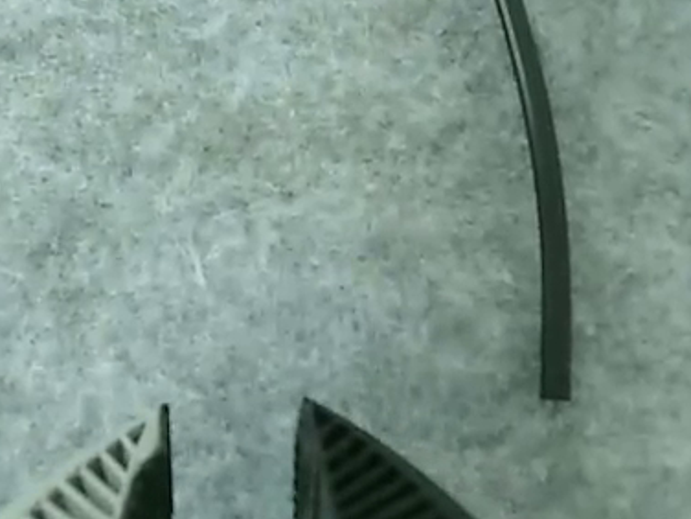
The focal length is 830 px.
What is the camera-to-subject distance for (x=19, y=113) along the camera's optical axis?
161 millimetres

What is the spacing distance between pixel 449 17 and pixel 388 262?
5.4 centimetres

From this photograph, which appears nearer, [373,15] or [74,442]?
[74,442]

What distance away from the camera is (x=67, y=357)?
0.495ft

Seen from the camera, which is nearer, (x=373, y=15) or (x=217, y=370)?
(x=217, y=370)

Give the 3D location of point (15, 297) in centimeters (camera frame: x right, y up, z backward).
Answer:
(-6.3, -0.7, -15.2)

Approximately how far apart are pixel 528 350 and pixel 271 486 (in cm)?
5.5

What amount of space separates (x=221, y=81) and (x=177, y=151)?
0.017 metres

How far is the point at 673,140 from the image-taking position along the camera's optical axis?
6.84 inches

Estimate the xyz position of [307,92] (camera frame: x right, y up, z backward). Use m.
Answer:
(-0.008, 0.034, -0.169)

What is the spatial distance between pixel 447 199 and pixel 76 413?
0.082 meters

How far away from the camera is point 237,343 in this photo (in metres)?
0.155

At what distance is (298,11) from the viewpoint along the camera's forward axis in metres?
0.173

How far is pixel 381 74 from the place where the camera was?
6.74 inches

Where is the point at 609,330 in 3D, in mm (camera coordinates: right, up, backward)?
(50, -14, -163)

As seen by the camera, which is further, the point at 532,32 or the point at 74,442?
the point at 532,32

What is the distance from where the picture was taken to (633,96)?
17.5 cm

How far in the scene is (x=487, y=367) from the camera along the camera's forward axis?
0.521 feet

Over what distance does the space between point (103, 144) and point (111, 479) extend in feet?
0.256

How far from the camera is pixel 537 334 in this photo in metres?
0.161

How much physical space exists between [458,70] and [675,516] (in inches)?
3.69
